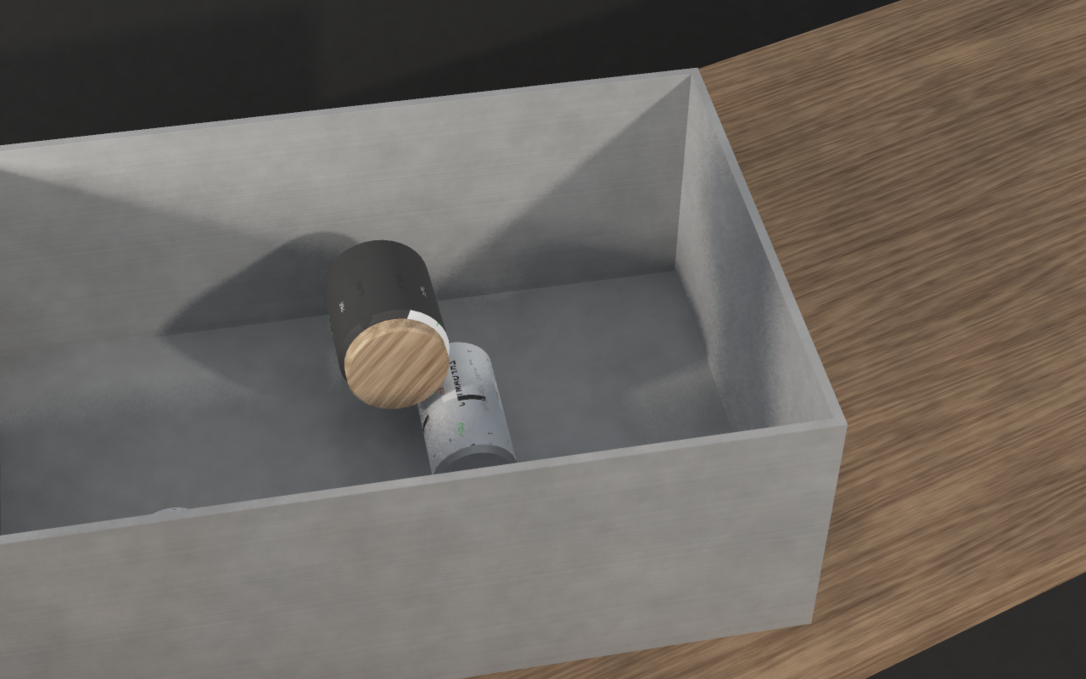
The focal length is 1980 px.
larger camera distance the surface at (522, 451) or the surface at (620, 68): The surface at (620, 68)
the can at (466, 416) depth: 5.0 feet
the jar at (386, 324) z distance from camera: 4.9 feet
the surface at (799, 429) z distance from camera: 4.4 feet
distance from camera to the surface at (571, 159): 5.4 feet
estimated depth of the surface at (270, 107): 7.0 feet
